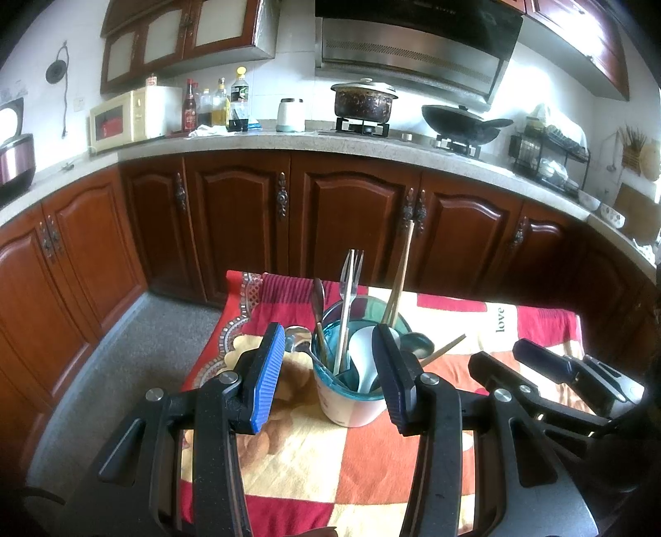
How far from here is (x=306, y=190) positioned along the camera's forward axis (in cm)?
76.8

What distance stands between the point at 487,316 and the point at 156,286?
1.39m

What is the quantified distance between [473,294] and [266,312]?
821 millimetres

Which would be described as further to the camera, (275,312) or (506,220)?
(506,220)

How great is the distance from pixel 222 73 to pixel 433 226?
4.324 feet

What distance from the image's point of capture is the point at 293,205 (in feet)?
2.62

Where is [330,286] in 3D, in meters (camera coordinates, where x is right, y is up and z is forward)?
(0.008, -0.029, 0.470)

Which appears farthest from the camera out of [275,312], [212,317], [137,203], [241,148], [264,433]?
[212,317]

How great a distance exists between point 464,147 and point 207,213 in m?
1.03

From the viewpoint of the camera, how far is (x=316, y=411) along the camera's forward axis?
0.32 metres

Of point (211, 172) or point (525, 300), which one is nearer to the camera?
point (211, 172)

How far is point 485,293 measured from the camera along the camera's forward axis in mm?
882

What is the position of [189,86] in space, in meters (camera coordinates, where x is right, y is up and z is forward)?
(-0.628, 0.846, 0.815)

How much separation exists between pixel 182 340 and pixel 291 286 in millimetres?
837

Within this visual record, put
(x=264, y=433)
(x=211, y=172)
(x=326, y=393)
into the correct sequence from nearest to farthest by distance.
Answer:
(x=326, y=393), (x=264, y=433), (x=211, y=172)

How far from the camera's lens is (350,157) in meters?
0.69

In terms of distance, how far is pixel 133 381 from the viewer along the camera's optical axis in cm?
75.7

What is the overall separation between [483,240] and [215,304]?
1149 mm

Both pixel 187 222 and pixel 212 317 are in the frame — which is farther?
pixel 212 317

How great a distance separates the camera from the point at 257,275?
486 millimetres

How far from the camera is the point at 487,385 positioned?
114 mm

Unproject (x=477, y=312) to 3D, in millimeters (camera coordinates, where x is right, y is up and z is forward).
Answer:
(301, -83, 441)

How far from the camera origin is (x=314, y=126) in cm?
106.3
